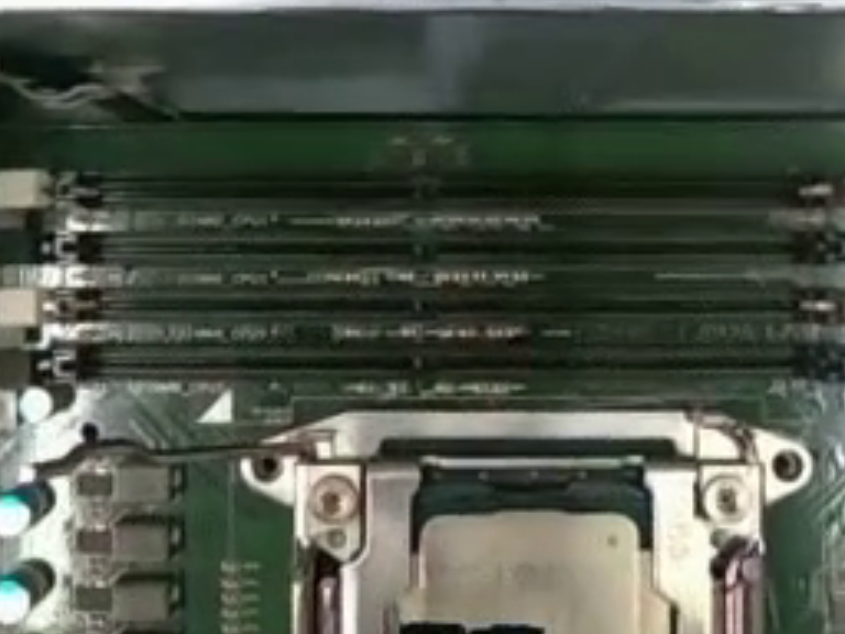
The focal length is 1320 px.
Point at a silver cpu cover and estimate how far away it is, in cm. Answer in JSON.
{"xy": [608, 529], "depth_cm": 22.8}
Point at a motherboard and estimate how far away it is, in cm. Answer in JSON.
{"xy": [14, 460], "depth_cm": 23.7}
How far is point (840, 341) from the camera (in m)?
0.23
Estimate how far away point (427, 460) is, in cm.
23.2
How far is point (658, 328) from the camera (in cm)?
23.7
